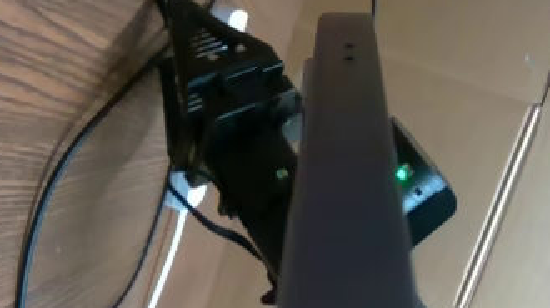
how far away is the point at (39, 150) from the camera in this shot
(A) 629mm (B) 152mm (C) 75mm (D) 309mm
D
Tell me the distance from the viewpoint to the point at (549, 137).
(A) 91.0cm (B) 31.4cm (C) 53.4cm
A
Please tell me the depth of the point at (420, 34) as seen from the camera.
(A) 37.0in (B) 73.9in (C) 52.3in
A
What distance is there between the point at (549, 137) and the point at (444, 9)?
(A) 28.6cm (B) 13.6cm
A
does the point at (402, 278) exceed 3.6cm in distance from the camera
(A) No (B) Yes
B
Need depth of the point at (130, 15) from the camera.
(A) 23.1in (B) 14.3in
B
